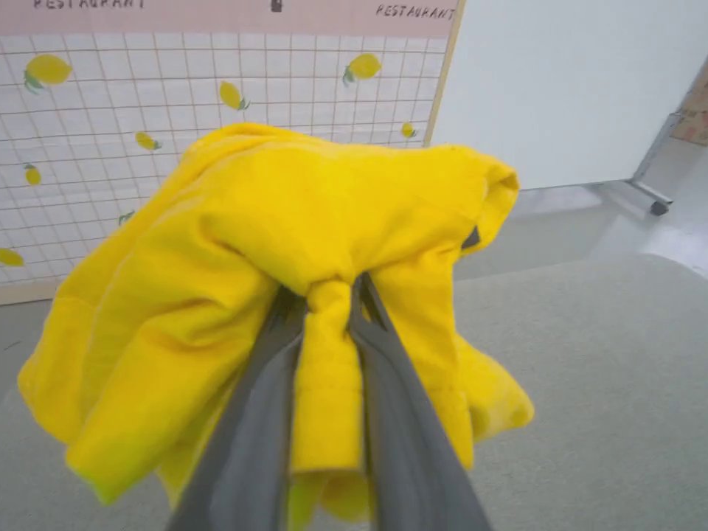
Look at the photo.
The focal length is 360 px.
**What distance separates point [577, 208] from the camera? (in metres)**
roughly 1.562 m

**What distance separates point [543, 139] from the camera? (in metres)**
roughly 1.284 m

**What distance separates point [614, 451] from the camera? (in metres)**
roughly 0.385 m

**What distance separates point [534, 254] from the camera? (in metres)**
roughly 1.301 m

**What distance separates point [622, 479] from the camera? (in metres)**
roughly 0.365 m

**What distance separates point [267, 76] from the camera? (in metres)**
roughly 0.671 m

